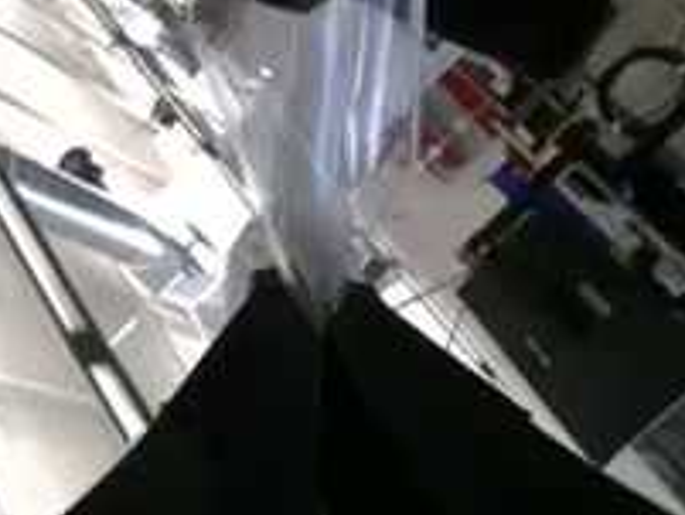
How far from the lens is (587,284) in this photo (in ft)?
10.697

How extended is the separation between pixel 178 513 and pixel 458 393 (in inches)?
1.02

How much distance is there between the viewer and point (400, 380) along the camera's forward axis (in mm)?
84

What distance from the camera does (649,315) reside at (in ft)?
10.373

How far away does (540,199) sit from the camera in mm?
3417

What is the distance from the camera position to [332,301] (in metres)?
0.100

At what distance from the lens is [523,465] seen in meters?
0.072

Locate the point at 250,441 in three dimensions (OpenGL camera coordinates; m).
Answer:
(-0.006, -0.012, -0.073)

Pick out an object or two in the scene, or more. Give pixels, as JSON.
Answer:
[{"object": "crinkled clear wrapper", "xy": [328, 172]}]

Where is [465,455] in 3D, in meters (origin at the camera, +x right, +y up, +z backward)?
(0.007, -0.012, -0.073)

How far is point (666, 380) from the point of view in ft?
10.109

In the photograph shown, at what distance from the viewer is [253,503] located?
0.214 ft
